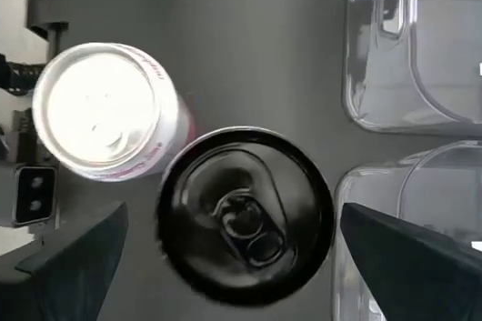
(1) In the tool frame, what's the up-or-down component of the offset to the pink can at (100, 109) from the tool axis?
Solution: Up by 1.2 inches.
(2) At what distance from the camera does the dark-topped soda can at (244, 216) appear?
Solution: 3.9 inches.
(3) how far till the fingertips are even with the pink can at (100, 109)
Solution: 1.5 inches.
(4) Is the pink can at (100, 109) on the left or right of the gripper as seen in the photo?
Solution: Left.
